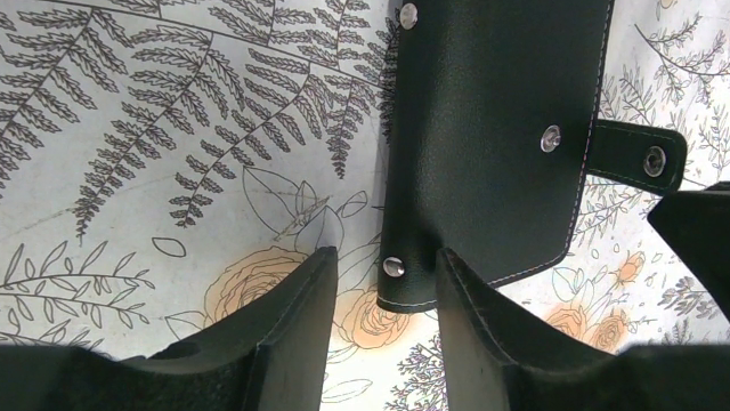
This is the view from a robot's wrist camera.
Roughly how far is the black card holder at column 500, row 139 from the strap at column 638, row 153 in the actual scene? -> roughly 4.8 cm
